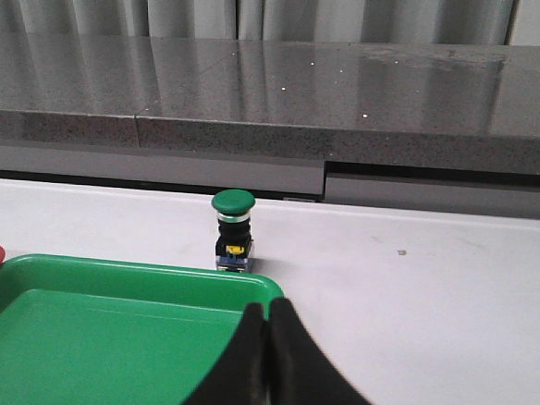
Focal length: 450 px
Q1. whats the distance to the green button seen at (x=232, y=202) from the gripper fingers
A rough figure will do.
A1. Approximately 11 in.

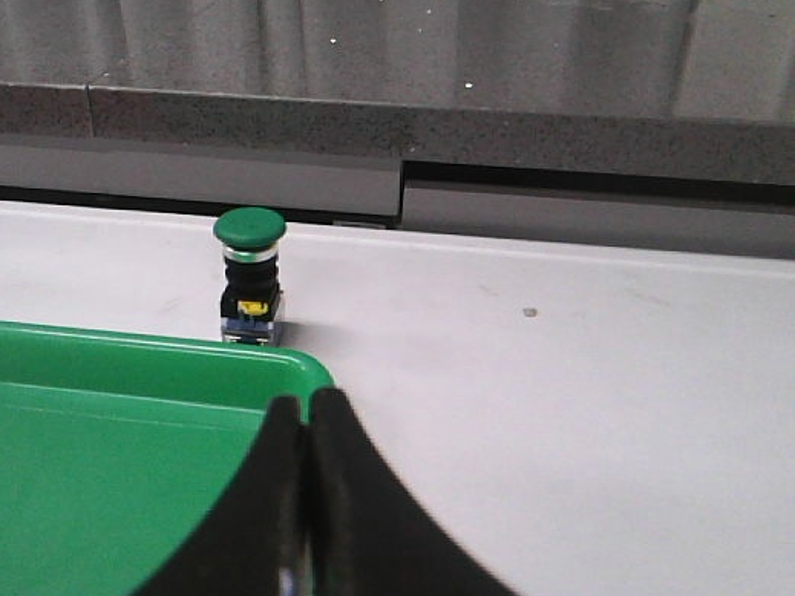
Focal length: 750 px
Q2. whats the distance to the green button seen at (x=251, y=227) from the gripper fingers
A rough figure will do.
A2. Approximately 11 in.

